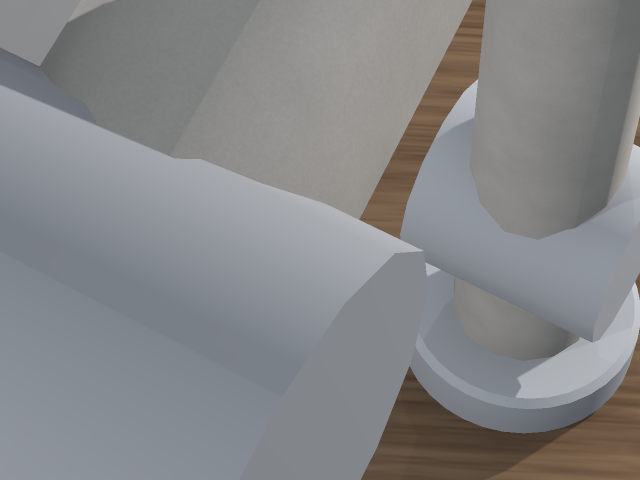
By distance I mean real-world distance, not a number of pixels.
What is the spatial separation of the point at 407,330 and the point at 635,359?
0.67 m

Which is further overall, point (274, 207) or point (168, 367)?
point (274, 207)

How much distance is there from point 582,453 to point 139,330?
70.7cm

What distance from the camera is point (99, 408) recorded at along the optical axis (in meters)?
0.33

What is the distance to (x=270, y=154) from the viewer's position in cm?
36.9

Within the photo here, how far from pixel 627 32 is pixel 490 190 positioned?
0.469ft

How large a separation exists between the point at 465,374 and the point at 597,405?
0.08 m

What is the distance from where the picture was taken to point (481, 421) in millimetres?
1010

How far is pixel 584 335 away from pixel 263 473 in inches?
23.94

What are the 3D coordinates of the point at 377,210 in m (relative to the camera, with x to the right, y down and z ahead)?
(0.033, -0.017, 1.094)

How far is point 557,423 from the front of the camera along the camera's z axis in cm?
100.9

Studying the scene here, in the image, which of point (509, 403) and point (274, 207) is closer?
point (274, 207)

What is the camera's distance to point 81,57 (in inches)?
14.94

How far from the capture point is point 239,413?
1.067 feet

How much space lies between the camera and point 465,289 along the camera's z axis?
0.98 metres

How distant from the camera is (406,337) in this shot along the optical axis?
1.292 feet

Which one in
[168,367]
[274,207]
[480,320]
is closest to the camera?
[168,367]

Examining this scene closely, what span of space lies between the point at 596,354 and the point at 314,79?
0.65 meters

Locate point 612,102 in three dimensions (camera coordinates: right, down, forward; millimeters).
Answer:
(125, -59, 813)

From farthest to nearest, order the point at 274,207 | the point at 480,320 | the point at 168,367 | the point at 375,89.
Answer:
the point at 480,320 > the point at 375,89 > the point at 274,207 > the point at 168,367

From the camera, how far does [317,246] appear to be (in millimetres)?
348

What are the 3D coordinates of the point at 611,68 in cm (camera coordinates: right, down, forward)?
(12.0, -7.1, 78.8)
